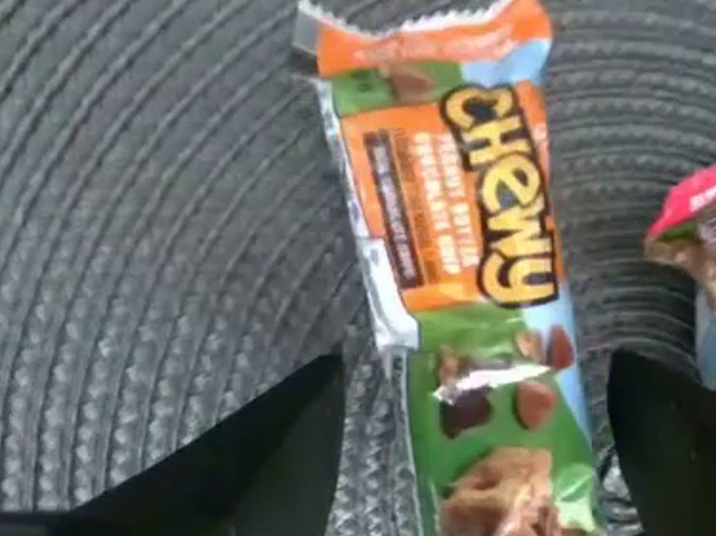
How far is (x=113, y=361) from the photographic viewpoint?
10.8 centimetres

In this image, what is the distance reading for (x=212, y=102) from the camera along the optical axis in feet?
0.35

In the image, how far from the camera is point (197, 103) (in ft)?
0.35

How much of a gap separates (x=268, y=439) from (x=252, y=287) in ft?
0.14

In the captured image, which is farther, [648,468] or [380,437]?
[380,437]

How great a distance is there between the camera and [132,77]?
10.6cm

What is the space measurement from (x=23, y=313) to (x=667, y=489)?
10.2cm

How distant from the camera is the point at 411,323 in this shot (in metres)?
0.10

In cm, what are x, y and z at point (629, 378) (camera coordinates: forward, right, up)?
(9.2, 4.2, -1.7)

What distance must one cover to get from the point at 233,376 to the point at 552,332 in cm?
5.5

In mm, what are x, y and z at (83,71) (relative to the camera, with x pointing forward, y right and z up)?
(105, -44, 32)

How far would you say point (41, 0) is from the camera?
4.06 inches

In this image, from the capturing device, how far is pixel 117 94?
106mm

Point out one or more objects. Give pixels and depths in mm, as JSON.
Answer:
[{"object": "woven mat", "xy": [48, 212], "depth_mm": 105}]

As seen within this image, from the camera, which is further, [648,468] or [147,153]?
[147,153]

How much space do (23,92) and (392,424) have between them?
8.4 cm

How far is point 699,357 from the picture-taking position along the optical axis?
0.369 feet
